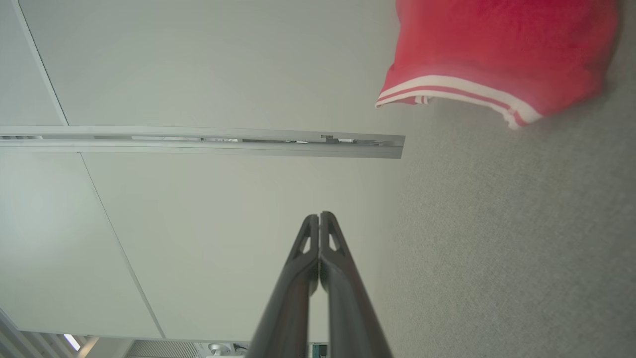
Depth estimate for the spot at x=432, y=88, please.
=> 19.3cm
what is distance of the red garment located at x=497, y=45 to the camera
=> 15.4cm
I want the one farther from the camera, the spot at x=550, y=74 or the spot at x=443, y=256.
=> the spot at x=443, y=256
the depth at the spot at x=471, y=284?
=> 20.6cm
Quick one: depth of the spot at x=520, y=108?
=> 14.0cm
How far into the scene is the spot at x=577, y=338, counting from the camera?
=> 11.9cm
